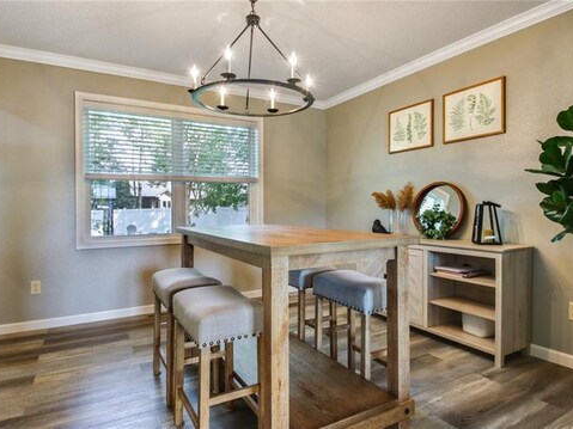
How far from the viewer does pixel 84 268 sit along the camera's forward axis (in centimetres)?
330

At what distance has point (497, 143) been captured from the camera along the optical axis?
8.85 feet

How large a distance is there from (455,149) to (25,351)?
12.3ft

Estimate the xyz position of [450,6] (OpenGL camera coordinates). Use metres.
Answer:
(1.12, 1.41, -2.39)

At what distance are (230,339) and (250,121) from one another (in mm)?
3044

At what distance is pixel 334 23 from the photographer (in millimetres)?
2614

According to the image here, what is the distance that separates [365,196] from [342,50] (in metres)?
1.59

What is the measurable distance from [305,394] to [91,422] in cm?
109

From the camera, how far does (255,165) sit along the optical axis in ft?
13.6

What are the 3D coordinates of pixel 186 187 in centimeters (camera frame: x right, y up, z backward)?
(-107, 29, -377)

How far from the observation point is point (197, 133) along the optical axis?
3.81 m

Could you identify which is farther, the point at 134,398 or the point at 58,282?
the point at 58,282

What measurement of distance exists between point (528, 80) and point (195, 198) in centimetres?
312

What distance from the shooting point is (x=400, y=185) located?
140 inches

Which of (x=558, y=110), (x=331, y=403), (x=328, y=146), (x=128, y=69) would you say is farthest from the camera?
(x=328, y=146)

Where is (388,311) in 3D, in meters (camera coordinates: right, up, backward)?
(0.49, -0.46, -1.68)

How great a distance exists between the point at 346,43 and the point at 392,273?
2135mm

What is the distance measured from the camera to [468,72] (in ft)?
9.54

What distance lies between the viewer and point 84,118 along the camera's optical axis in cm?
330

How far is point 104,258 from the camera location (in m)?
3.38

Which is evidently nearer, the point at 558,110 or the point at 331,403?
the point at 331,403

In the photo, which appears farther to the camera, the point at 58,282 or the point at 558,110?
the point at 58,282

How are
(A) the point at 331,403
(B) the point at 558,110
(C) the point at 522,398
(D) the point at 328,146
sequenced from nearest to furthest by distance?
(A) the point at 331,403 < (C) the point at 522,398 < (B) the point at 558,110 < (D) the point at 328,146
